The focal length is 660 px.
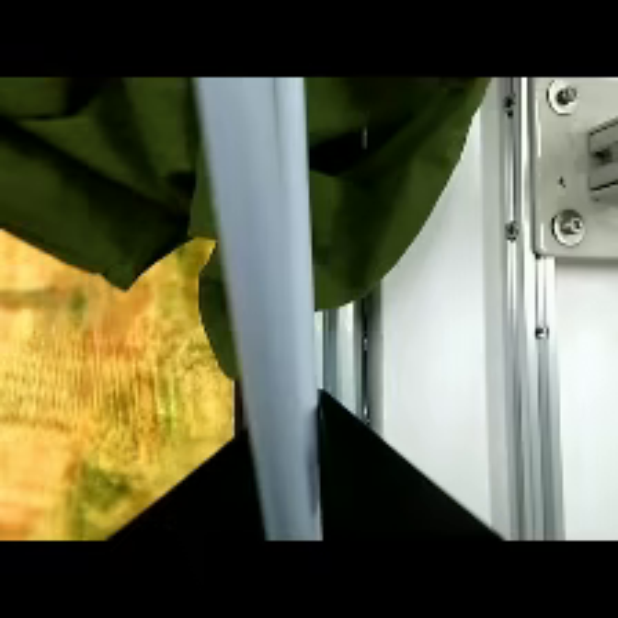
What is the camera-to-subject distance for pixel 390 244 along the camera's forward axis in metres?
0.294

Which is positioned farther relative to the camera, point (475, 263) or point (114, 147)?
point (475, 263)

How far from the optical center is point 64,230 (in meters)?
0.262

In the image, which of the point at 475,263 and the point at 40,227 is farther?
the point at 475,263

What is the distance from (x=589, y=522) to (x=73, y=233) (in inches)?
11.96

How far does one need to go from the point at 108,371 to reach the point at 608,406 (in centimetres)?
26.8

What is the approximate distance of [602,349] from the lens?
36.8 cm

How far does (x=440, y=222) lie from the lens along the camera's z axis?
348mm

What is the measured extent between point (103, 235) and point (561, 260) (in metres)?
0.242

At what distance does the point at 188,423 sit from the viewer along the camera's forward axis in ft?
1.027

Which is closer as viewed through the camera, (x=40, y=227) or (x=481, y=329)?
(x=40, y=227)

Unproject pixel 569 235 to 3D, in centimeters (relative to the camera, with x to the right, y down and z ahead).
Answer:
(14.9, -4.5, 35.2)

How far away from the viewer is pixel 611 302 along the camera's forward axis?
14.59 inches

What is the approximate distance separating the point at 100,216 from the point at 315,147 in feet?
0.325

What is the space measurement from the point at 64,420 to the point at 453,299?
20.2cm

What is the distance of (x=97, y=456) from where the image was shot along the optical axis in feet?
0.998

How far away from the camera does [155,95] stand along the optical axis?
24.5cm

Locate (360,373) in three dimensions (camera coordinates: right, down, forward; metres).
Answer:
(0.036, 0.027, 0.332)

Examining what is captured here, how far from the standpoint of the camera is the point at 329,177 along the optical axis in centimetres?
29.5

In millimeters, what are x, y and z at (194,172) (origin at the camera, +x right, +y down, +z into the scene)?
(-37, -58, 261)

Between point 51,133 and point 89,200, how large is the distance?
0.034 m
